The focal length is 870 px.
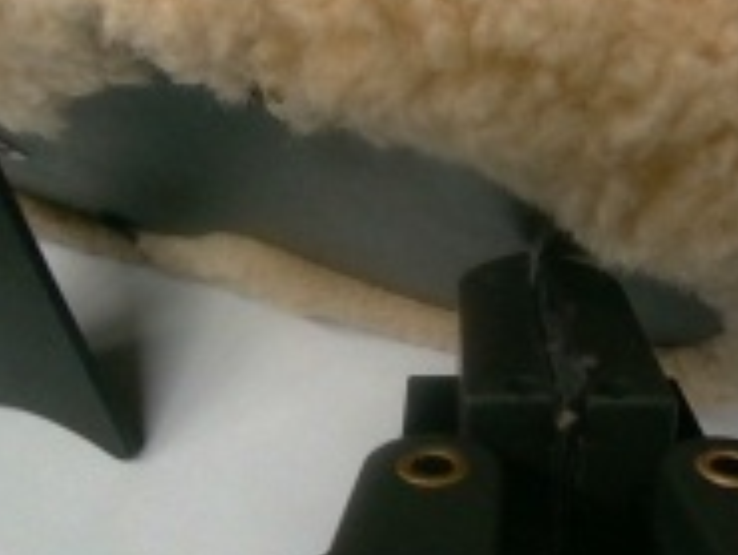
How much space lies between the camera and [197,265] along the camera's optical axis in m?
0.200

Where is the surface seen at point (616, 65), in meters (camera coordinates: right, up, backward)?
(0.019, 0.016, -0.064)

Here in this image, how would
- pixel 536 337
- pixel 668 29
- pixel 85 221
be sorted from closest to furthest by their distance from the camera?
pixel 668 29, pixel 536 337, pixel 85 221

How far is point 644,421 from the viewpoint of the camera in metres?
0.074

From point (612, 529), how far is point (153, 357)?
139 mm

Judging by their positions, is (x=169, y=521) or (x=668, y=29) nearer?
(x=668, y=29)

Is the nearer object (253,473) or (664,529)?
(664,529)

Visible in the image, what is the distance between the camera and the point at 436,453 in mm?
74

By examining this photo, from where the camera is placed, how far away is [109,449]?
7.28 inches

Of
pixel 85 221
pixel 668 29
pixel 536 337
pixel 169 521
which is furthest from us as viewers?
pixel 85 221

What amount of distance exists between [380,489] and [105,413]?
12.2 cm

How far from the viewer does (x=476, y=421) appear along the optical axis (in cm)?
7.7

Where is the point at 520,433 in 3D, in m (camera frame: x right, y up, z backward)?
(0.014, -0.014, -0.077)

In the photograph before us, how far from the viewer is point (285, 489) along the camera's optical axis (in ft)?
0.560

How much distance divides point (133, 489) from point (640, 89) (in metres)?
0.147

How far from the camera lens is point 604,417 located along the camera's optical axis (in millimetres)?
74

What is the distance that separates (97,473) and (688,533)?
14.7 centimetres

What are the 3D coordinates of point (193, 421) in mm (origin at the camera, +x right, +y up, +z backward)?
(-36, -30, -185)

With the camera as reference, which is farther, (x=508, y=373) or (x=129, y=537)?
(x=129, y=537)

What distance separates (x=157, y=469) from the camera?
182 mm

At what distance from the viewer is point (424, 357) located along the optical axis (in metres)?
0.179

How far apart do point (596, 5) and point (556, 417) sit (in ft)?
0.116

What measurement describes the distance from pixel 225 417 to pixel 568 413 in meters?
0.118
